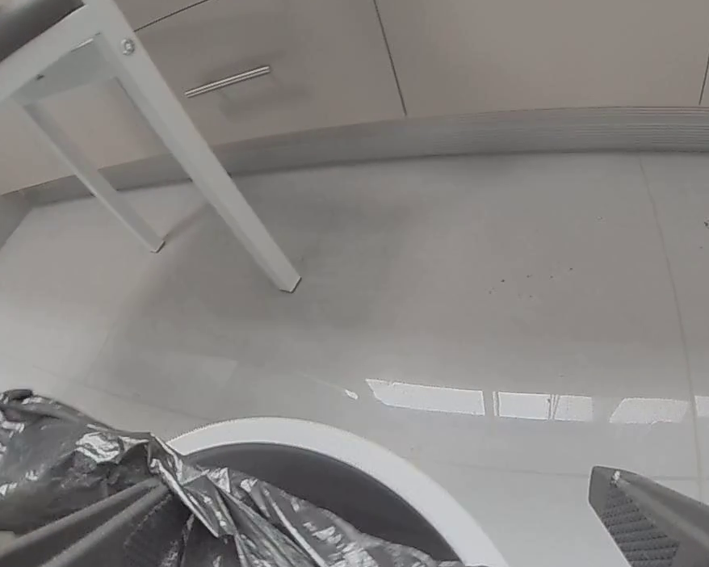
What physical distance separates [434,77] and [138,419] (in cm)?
58.8

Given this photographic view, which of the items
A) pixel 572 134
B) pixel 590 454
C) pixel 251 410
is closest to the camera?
pixel 590 454

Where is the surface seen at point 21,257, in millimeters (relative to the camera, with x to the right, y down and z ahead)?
(-902, -63, 957)

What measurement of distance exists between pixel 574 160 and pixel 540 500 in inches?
18.35

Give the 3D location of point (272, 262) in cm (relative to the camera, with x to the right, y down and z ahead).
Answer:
(-10.4, -2.7, 52.6)

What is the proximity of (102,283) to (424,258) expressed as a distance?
61.3cm

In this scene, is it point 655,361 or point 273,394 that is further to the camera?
point 273,394

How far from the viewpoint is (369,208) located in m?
0.62

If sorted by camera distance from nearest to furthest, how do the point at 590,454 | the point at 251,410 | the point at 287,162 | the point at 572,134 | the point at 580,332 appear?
the point at 590,454, the point at 580,332, the point at 251,410, the point at 572,134, the point at 287,162

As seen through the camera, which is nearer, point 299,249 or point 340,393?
point 340,393

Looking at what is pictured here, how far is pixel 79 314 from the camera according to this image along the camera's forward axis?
2.310 feet

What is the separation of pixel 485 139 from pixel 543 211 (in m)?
0.15

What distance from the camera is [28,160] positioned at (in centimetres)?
83.7

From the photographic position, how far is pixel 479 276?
0.49 m

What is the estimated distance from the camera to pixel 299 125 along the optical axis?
0.60 metres

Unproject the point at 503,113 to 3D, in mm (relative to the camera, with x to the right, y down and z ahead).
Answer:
(207, -237, 534)

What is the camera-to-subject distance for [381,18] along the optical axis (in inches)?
16.92

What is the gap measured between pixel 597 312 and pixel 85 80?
1.922 ft

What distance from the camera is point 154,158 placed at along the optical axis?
821 mm

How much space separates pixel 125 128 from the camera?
69.1 cm

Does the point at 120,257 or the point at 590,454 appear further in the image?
the point at 120,257

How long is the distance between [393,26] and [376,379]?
404 mm

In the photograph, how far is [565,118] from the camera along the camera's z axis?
0.51 metres
